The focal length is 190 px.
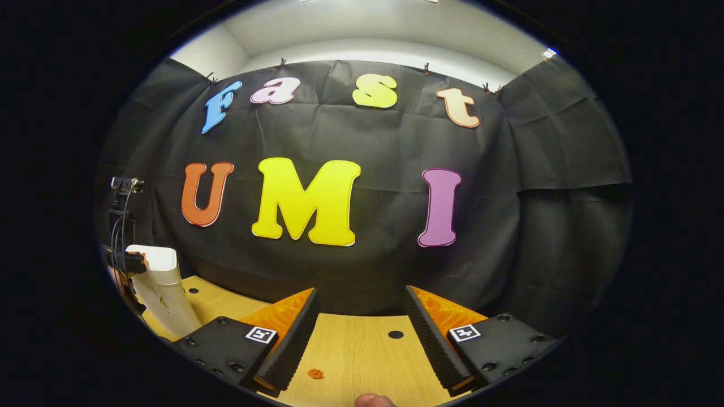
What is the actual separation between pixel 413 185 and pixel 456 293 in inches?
20.03

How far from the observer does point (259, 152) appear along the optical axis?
0.56m

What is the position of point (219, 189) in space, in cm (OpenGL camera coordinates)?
(-54.7, 8.7, -52.9)

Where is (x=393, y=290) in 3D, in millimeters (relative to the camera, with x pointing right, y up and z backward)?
(113, -334, -581)

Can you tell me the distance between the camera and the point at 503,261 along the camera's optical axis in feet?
1.79

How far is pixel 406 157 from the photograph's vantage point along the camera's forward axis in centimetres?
58.0

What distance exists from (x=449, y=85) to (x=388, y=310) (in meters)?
1.22

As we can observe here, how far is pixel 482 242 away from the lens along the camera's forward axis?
562 mm

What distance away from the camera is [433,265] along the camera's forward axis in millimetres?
570

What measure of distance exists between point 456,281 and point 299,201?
0.66 meters

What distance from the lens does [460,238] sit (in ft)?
1.85

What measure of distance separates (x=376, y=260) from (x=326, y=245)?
0.17m

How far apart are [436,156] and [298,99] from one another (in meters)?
0.61

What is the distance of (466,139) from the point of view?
0.60 m

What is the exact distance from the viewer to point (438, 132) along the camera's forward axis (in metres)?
0.60

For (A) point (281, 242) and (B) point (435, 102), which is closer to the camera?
(A) point (281, 242)

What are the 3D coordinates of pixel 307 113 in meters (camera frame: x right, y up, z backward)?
(-0.210, 0.419, -0.583)

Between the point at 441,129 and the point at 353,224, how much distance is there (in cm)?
53.6

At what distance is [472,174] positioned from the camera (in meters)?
0.58

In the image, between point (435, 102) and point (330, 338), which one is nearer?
point (330, 338)
